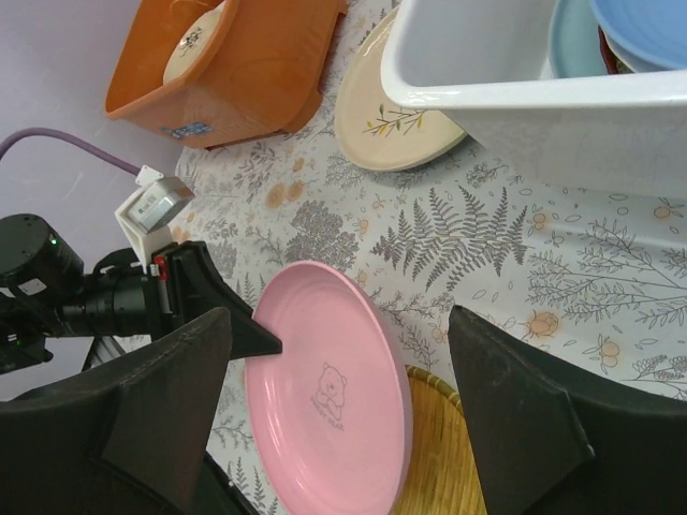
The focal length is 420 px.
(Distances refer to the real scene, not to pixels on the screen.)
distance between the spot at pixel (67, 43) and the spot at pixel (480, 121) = 31.1 in
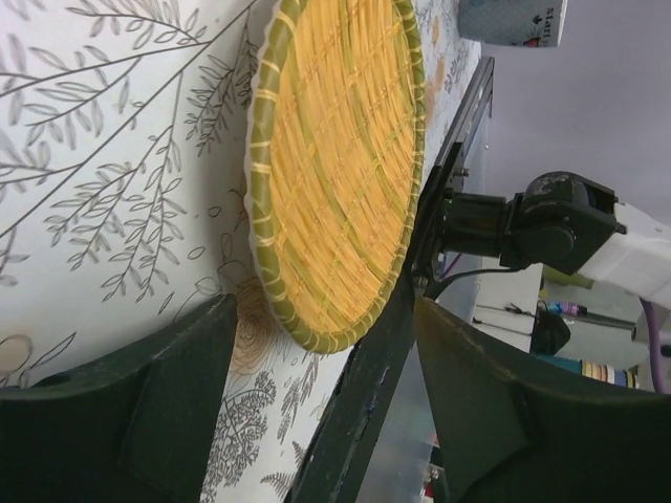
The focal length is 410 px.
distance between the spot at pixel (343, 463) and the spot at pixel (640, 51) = 22.6 in
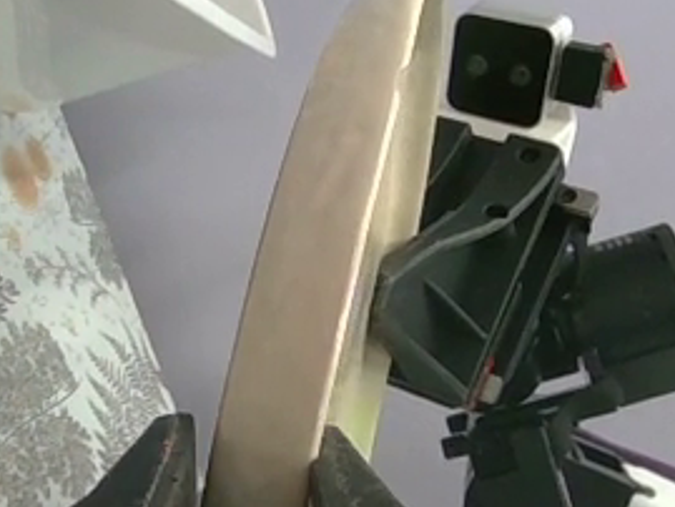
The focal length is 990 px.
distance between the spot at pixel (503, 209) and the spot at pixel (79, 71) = 9.9 in
